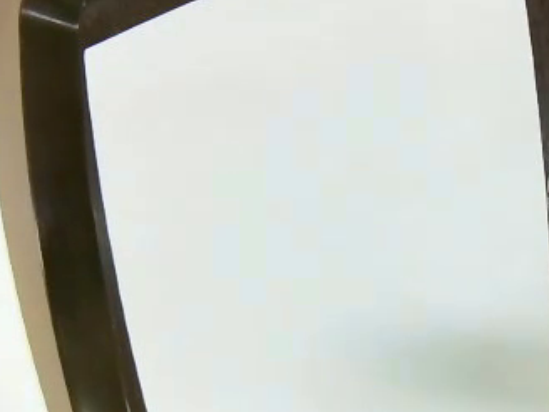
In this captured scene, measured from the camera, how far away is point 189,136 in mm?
259

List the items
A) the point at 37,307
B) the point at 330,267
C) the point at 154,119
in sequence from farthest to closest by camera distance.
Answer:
the point at 37,307 → the point at 154,119 → the point at 330,267

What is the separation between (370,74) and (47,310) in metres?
0.265

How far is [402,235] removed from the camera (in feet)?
0.667

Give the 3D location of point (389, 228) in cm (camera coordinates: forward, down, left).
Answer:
(20.6, 0.8, -3.9)

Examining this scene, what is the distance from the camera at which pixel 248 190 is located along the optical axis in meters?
0.243

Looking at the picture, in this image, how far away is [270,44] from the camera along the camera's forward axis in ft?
0.748

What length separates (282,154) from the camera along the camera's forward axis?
0.231 meters

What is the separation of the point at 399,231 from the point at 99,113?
0.548 ft

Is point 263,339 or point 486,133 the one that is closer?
point 486,133

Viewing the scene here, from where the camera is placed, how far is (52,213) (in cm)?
30.1

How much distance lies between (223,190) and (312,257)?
0.050m

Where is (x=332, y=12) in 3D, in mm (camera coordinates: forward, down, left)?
(209, -69, -19)

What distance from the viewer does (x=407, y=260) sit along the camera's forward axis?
0.667 feet

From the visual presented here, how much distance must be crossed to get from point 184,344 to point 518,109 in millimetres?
185

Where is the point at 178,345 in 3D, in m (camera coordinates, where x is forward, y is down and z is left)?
(0.284, 0.066, 0.047)

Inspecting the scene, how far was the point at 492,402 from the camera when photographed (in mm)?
189

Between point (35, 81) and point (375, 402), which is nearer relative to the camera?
point (375, 402)

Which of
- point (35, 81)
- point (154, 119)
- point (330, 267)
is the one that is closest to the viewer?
point (330, 267)

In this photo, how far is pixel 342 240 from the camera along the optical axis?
8.63 inches

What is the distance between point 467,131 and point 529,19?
0.041 meters

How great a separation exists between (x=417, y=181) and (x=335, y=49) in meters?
0.056
